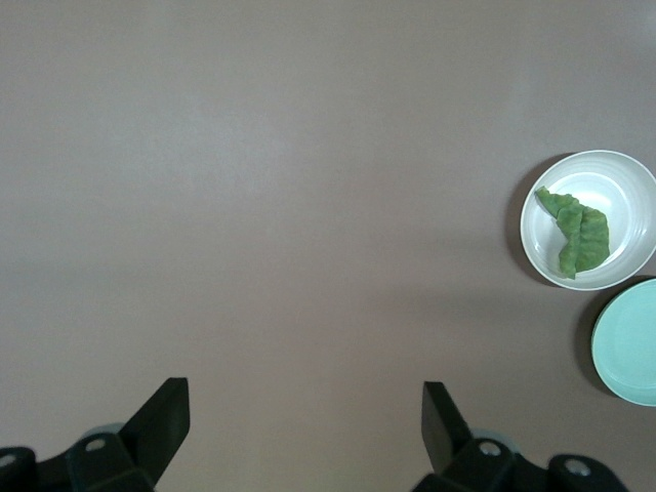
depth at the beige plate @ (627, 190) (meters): 0.562
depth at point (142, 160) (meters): 0.588
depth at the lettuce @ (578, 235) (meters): 0.559
